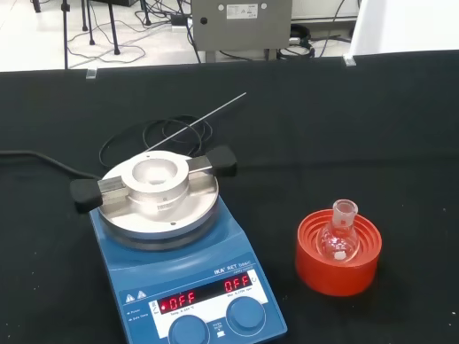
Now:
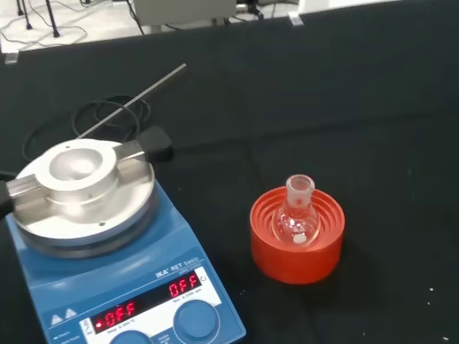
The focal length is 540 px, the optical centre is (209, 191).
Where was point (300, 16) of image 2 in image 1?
[354, 57]
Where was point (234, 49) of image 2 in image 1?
[291, 83]
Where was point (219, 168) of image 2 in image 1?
[270, 188]
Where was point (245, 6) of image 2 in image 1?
[297, 40]
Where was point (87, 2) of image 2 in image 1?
[148, 23]
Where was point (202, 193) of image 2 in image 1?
[254, 208]
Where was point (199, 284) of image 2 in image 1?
[250, 283]
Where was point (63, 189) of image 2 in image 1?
[143, 190]
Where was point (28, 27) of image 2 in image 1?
[91, 43]
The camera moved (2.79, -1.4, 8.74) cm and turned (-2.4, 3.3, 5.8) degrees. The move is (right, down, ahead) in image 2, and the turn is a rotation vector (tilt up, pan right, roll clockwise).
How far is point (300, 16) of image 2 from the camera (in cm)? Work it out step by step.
Match in image 1: (354, 57)
Lens distortion: small
Without the rotation = (354, 57) rotated by (2.4, -3.3, -5.8) degrees = (307, 22)
Shift in x = 307 - 300 = 7 px, too small to triangulate
Depth ≈ 98.0 cm
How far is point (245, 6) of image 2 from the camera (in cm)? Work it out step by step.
Match in image 1: (297, 40)
Lens distortion: small
Without the rotation = (297, 40) rotated by (2.4, -3.3, -5.8) degrees = (249, 10)
Shift in x = 249 - 245 = 4 px, too small to triangulate
Depth ≈ 266.9 cm
